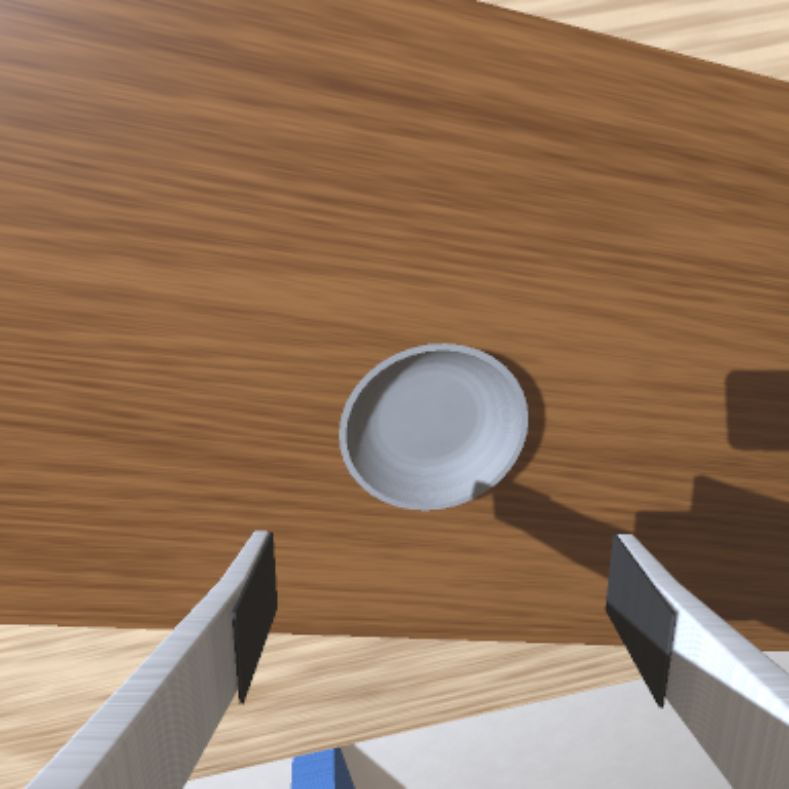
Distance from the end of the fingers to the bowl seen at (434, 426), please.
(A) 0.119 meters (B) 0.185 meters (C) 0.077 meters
(A) 0.119 meters
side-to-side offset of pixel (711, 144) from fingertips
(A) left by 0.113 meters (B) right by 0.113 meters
(B) right by 0.113 meters
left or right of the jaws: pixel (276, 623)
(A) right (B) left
(B) left
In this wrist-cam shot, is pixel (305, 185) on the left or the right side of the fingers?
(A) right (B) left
(B) left
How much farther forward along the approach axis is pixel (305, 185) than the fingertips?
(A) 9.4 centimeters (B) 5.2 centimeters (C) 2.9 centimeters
(A) 9.4 centimeters
